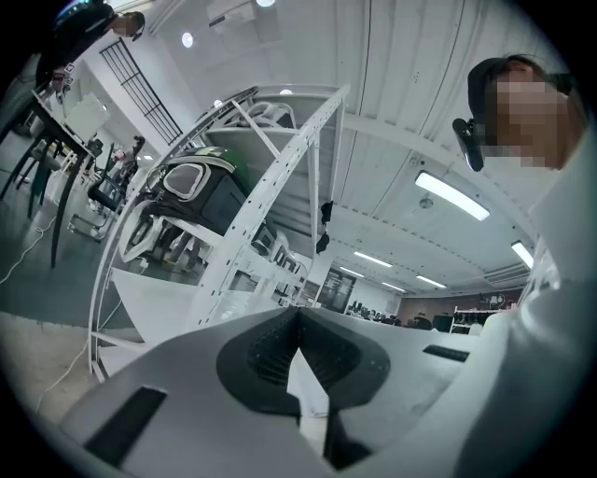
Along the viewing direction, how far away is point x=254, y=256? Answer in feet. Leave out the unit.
1.0
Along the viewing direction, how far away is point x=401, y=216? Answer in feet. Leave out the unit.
7.7
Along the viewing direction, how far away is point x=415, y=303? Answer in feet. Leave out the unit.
14.3
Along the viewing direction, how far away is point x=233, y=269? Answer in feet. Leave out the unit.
0.8
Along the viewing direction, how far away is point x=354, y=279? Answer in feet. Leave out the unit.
16.4
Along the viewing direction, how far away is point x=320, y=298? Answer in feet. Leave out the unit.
16.1
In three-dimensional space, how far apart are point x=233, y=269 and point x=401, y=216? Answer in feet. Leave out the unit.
9.9
